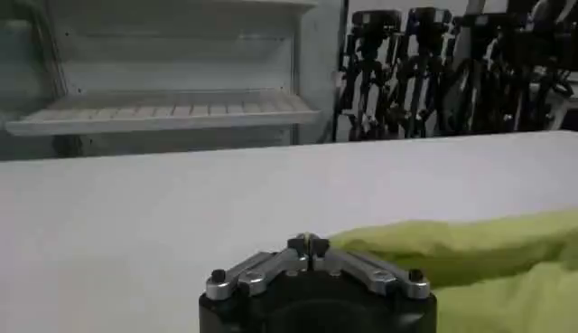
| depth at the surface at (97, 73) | 1122 millimeters |
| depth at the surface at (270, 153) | 522 millimeters |
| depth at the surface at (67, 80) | 1107 millimeters |
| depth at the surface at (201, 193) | 395 millimeters |
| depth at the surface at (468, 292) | 242 millimeters |
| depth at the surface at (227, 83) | 1251 millimeters |
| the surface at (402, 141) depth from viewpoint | 592 millimeters |
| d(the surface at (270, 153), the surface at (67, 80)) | 1038 millimeters |
